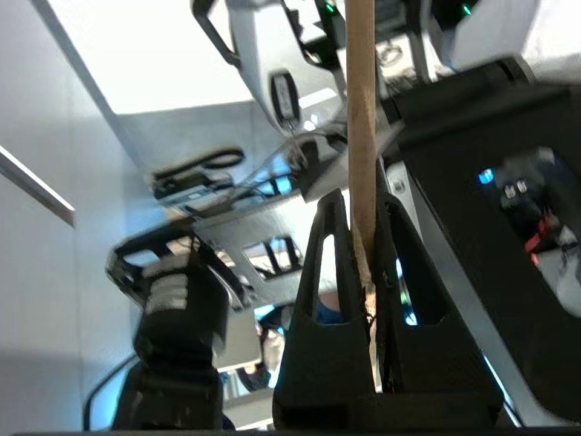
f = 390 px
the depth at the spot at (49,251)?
58.9cm
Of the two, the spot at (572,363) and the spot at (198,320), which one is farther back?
the spot at (198,320)
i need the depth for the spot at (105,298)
76.1cm
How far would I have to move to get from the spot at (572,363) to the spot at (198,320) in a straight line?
29.3cm
